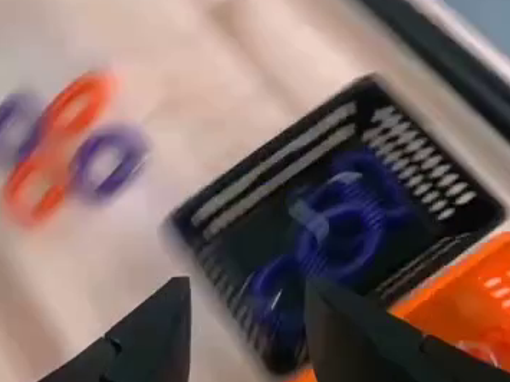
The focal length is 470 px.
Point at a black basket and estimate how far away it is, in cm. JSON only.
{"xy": [354, 178], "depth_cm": 30.1}
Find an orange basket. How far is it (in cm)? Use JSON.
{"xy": [500, 306], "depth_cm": 27.1}
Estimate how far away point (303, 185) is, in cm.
30.9
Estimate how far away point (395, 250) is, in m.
0.29
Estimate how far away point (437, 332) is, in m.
0.28
